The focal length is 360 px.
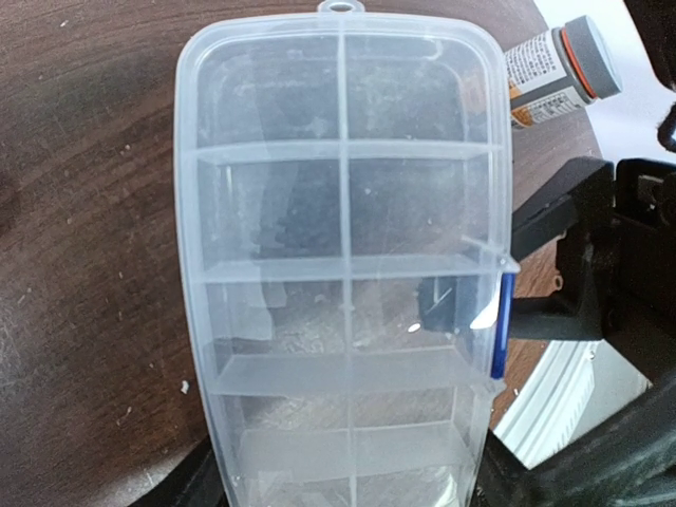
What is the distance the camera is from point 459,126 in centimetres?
6.5

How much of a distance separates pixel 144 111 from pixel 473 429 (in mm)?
154

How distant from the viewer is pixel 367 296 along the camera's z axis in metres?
0.070

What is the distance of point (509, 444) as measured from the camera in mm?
231

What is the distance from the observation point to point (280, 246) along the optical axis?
0.068m

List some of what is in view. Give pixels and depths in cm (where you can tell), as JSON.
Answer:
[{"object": "grey-capped bottle", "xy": [556, 70], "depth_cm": 15.7}, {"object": "clear pill box", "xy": [339, 243]}, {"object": "blue latch", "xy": [502, 323], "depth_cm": 6.7}]

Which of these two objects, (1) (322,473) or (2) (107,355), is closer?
(1) (322,473)

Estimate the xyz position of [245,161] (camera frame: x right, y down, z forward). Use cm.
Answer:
(-1.9, -2.0, 6.4)

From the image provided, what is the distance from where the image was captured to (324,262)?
0.223 ft

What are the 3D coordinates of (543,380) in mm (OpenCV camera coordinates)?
(169, 100, 264)

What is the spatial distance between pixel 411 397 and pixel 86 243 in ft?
0.383

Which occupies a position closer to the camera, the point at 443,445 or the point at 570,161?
the point at 443,445

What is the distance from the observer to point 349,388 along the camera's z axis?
0.069m

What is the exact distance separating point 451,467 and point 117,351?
113 millimetres

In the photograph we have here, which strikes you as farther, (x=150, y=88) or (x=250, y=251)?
(x=150, y=88)

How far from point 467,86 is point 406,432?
0.075 m

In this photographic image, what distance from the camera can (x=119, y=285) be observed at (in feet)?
0.359

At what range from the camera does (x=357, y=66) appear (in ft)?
0.199
